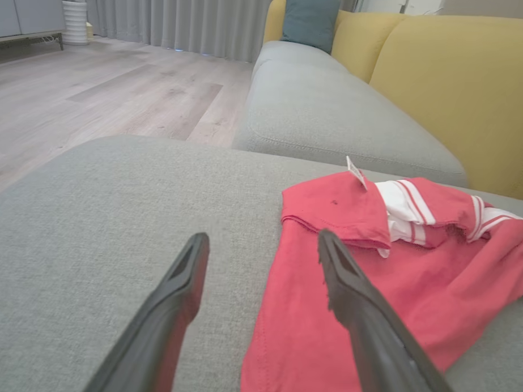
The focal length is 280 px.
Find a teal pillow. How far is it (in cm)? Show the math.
Location: (310, 15)
Edge pixels: (284, 17), (334, 26)
Size in the image = √((334 - 284)² + (26 - 17)²) = 51 px
Real size ≈ 43.8 cm
Depth = focal length · real size / size in the image = 280 · 43.8 / 51 = 240.5 cm
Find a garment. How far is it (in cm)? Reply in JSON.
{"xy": [449, 276], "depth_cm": 24.4}
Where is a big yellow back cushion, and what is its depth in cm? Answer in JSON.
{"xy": [507, 82], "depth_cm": 62.5}
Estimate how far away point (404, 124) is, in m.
0.789
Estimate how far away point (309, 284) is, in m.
0.215
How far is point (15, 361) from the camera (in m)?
0.157
